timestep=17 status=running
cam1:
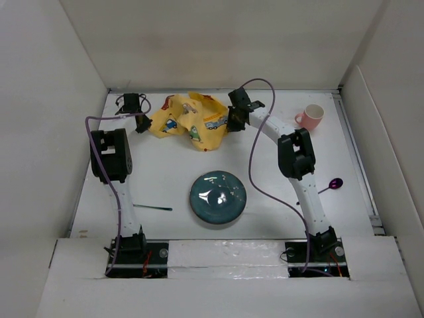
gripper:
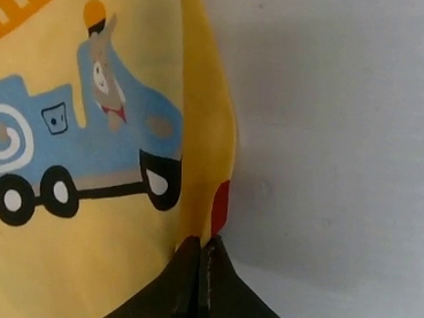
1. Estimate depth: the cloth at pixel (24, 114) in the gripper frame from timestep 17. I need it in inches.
6.1
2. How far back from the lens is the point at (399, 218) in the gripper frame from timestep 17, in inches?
5.2
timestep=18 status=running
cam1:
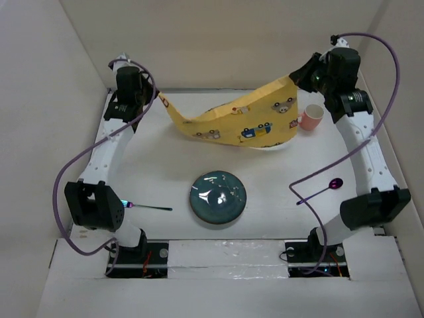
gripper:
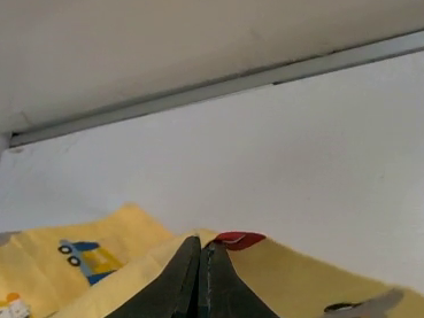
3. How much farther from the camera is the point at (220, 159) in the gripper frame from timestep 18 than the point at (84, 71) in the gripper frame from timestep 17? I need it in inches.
19.1
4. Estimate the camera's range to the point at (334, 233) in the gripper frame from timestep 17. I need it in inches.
5.5
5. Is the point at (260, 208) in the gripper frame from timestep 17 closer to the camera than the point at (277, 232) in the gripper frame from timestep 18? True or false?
true
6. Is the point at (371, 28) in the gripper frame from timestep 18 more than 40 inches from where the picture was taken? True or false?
false
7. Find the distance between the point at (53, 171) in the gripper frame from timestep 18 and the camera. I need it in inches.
32.3
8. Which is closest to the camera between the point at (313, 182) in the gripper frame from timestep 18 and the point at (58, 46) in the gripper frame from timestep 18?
point at (313, 182) in the gripper frame from timestep 18
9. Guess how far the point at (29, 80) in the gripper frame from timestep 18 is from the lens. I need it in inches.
29.0
